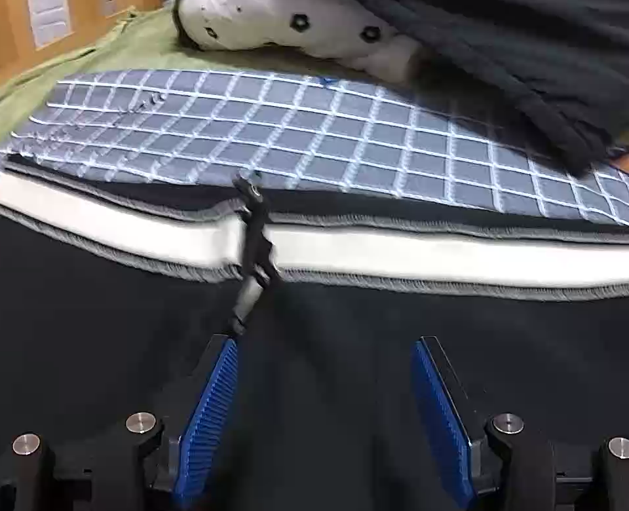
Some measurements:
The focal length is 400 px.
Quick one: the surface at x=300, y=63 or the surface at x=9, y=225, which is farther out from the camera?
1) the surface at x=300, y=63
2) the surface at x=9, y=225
1) the surface at x=300, y=63
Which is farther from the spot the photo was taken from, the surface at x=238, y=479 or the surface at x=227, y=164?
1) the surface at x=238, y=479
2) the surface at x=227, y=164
2) the surface at x=227, y=164
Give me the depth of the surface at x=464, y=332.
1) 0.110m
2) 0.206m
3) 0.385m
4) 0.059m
2) 0.206m
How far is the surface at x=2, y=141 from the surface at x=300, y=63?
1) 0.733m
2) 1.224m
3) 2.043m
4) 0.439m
4) 0.439m
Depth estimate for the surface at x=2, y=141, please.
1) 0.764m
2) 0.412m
2) 0.412m
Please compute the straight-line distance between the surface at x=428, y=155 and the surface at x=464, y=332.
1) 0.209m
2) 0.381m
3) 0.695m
1) 0.209m
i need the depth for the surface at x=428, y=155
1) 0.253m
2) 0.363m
2) 0.363m
